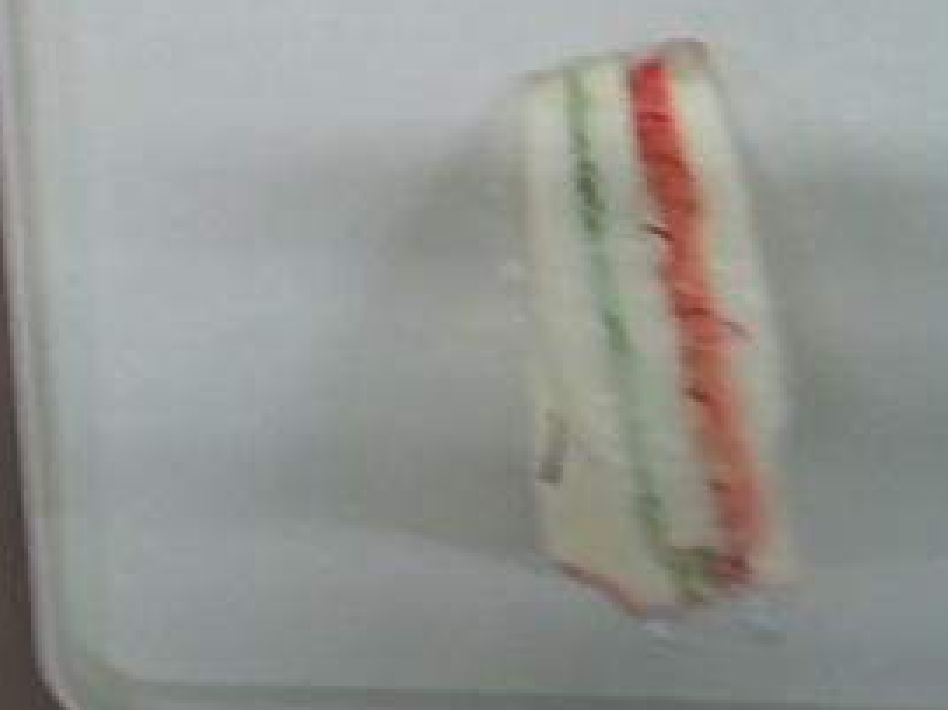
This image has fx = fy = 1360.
In the real world, how wide is the sandwich in cm? Return JSON.
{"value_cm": 6.0}

The sandwich at (x=666, y=334) from the tray at (x=243, y=208), distance in cm? Return JSON.
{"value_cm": 12.1}

Compute the real length of the sandwich. (in cm) Return JSON.
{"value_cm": 14.7}

Where along the depth axis is the tray, counting from the camera in cm? Return JSON.
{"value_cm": 38.0}

